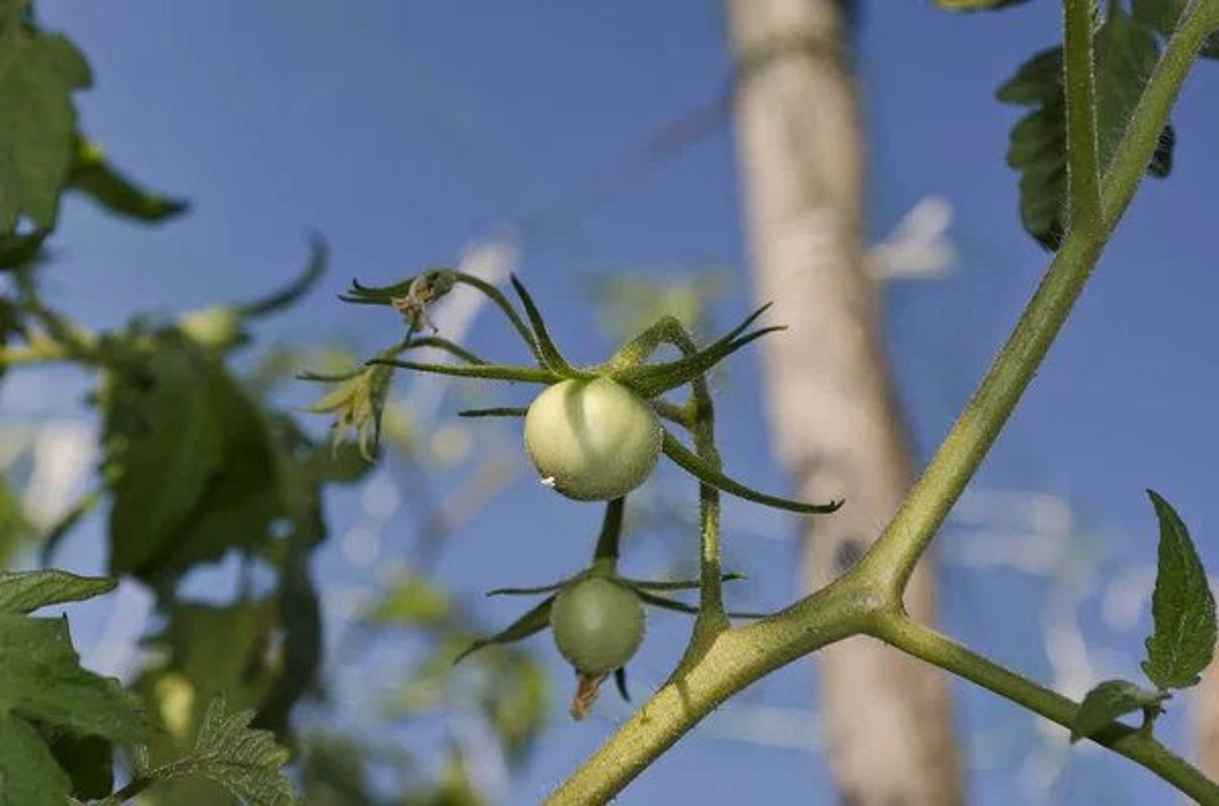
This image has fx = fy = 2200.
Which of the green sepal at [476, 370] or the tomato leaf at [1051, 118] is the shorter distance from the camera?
green sepal
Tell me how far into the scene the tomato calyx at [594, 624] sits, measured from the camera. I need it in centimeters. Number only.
23.3
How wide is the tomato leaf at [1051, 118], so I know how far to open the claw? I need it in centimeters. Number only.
2.3
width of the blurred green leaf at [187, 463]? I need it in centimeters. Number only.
2.9
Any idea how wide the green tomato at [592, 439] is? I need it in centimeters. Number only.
1.3
